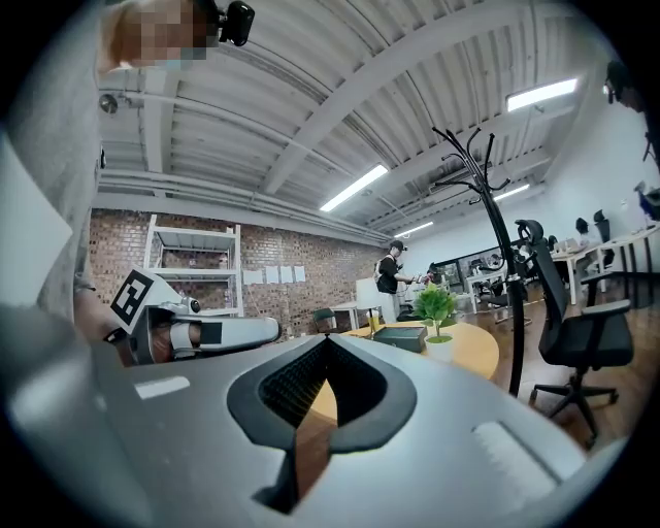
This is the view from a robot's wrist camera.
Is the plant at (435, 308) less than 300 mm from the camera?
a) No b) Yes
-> a
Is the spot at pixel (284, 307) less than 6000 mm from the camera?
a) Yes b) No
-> a
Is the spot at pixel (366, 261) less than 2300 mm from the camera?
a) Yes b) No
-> b
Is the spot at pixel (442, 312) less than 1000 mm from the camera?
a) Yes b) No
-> a
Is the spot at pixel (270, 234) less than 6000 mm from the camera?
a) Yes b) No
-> a
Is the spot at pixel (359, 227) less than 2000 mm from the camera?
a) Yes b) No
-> b
